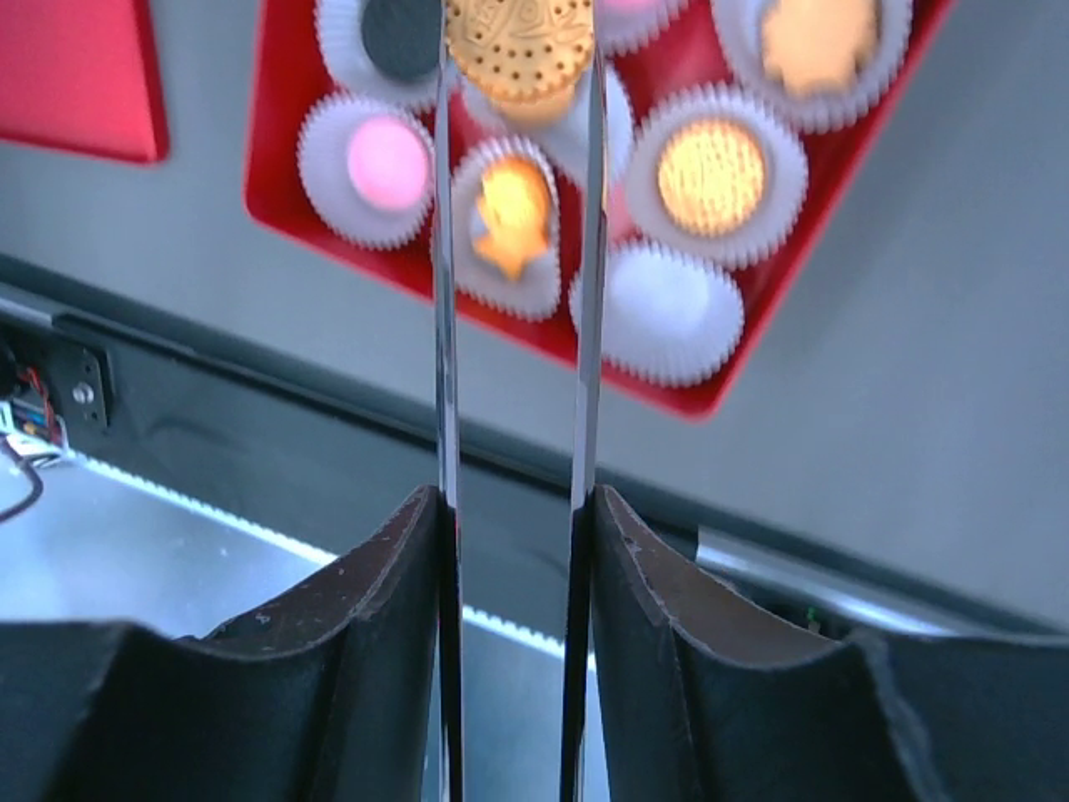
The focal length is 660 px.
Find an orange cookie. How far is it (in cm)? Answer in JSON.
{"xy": [710, 166], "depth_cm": 29.2}
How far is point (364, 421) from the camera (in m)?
0.44
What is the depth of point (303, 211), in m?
0.34
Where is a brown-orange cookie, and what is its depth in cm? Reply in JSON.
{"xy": [819, 42], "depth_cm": 25.7}
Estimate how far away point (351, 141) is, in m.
0.34
